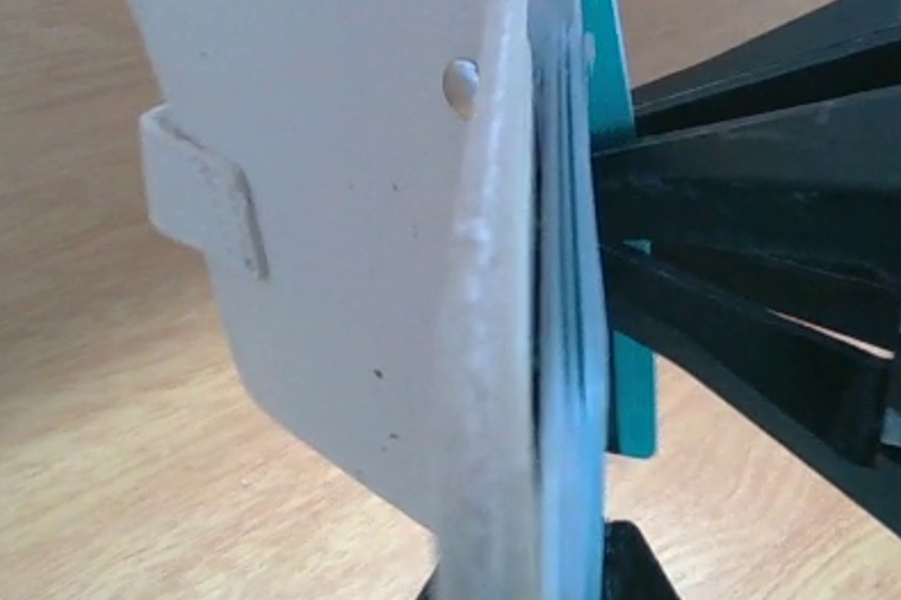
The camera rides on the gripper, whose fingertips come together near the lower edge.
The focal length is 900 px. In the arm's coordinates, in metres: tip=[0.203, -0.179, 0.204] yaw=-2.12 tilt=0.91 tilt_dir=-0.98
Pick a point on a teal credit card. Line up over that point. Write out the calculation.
Teal credit card: pixel (612, 124)
Where the gripper would land: (232, 567)
Offset right in the image ≈ 0.012 m
Offset up in the image ≈ 0.059 m
Image right, in the arm's axes = (cos(yaw), sin(yaw)) = (cos(-2.12), sin(-2.12)) = (-0.522, -0.853)
Image up, in the arm's axes = (-sin(yaw), cos(yaw)) = (0.853, -0.522)
Move = offset right × image right + offset up × image up = 0.012 × (-0.522, -0.853) + 0.059 × (0.853, -0.522) = (0.044, -0.041) m
Goal = tip + move = (0.203, -0.179) + (0.044, -0.041) = (0.247, -0.220) m
Length of the move = √(0.044² + (-0.041)²) = 0.060 m
Lined up already (within 0.02 m)? 0.060 ≥ 0.02, so no
